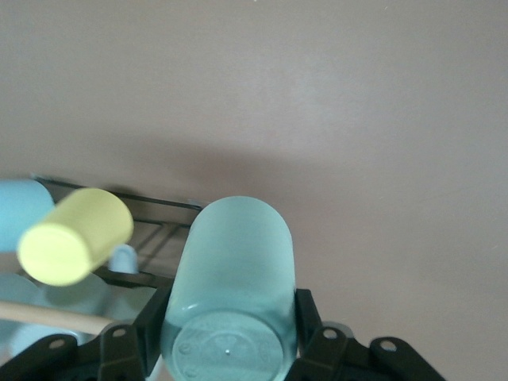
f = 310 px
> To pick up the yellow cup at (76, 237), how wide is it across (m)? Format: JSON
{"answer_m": 0.062}
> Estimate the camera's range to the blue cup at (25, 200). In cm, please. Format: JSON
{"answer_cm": 29.6}
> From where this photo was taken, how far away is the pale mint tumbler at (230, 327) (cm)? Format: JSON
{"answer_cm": 11.8}
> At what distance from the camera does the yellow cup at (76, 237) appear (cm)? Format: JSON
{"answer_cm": 25.4}
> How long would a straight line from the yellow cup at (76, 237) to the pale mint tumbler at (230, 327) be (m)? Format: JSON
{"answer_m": 0.195}
